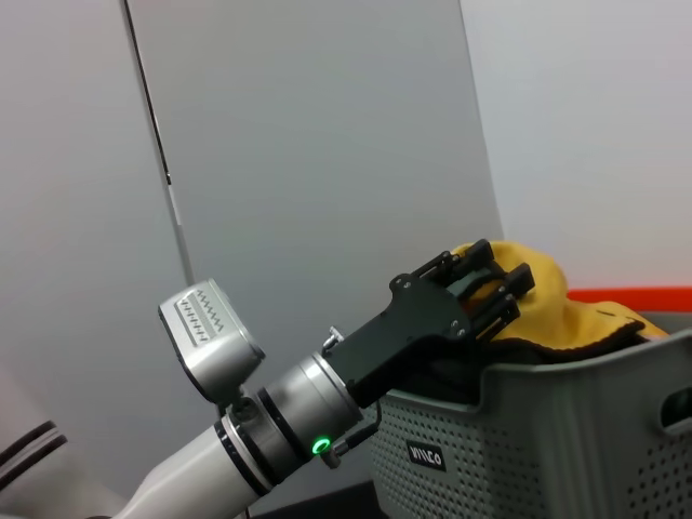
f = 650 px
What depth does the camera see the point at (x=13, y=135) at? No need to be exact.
0.71 m.
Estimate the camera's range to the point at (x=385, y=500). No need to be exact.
0.67 m.
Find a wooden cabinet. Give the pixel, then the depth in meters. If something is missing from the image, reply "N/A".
N/A
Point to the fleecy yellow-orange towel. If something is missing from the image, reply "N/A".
(x=541, y=285)
